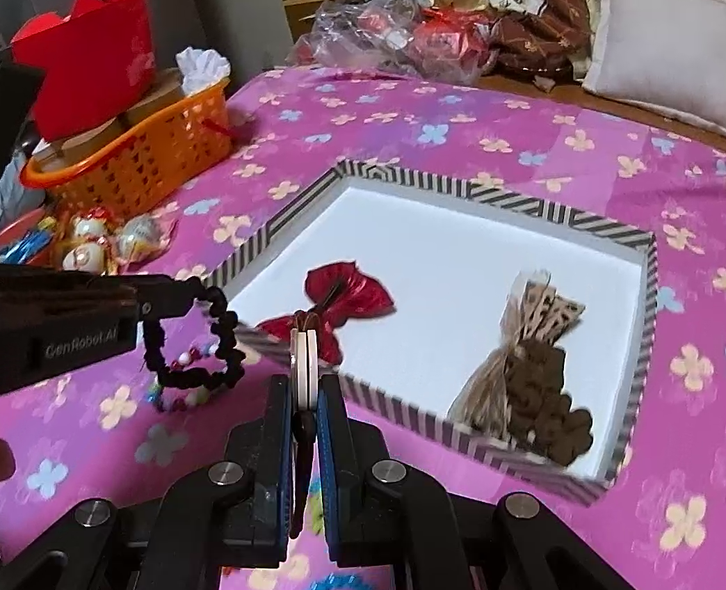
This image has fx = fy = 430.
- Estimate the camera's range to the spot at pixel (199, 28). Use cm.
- 118.5 centimetres.
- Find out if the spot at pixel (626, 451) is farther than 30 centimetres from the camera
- No.
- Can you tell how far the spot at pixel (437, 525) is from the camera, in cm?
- 6.5 centimetres.
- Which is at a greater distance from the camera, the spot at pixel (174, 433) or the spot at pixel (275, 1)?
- The spot at pixel (275, 1).
